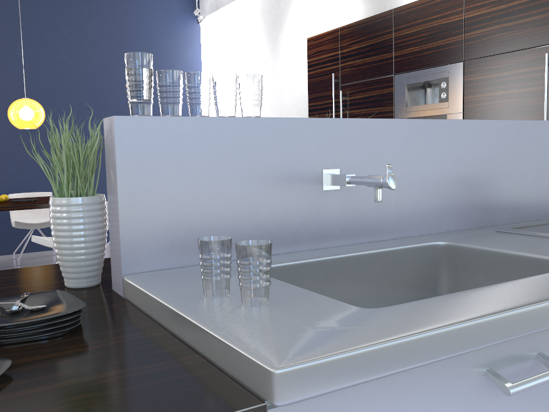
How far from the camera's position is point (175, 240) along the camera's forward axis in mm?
1430

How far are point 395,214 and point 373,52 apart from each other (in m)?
3.92

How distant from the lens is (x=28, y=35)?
6.98 meters

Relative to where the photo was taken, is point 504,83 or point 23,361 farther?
point 504,83

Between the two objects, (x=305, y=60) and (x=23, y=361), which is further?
(x=305, y=60)

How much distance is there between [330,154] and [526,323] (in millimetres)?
801

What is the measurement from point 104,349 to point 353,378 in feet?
1.51

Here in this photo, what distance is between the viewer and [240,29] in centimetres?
776

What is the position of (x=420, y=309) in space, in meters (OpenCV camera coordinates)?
(0.26, 0.19, 1.01)

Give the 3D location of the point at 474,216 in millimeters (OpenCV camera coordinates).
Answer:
(723, 36, 2025)

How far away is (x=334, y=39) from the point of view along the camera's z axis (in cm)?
590

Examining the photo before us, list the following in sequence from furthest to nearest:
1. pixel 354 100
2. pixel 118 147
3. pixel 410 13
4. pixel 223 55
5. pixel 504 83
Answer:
pixel 223 55
pixel 354 100
pixel 410 13
pixel 504 83
pixel 118 147

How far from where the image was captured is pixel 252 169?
154 centimetres

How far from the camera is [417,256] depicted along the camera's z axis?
1738 millimetres

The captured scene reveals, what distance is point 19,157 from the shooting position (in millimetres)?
7022

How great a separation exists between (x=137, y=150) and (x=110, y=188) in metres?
0.12

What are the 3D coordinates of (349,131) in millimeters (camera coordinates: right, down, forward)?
(229, -227, 1702)

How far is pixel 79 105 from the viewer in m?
7.36

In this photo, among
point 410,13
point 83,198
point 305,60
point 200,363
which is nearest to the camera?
point 200,363

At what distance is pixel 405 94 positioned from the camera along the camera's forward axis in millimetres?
5076

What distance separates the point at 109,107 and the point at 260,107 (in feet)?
21.3

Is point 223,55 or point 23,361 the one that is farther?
point 223,55

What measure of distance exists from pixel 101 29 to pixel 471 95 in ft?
16.9
